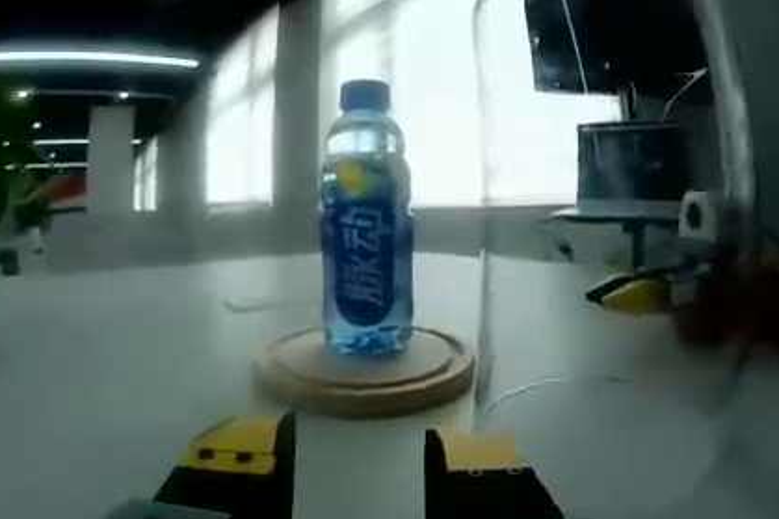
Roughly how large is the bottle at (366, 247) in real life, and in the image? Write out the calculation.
Physical size ≈ 21.2 cm
Endpoints: (362, 80), (370, 354)
Size in pixels = √((370 − 362)² + (354 − 80)²) = 274 px
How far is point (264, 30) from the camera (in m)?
2.813
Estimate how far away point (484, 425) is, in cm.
23.3
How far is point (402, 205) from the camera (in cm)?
29.2
